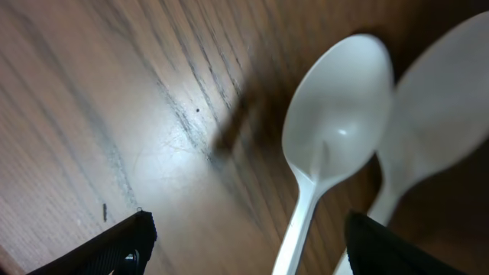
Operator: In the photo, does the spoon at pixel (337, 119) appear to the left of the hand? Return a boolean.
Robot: False
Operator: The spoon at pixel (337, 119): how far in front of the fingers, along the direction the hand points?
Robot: Roughly 0.9 in
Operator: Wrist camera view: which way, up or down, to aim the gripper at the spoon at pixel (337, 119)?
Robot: Up
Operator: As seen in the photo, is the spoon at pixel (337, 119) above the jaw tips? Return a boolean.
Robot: True
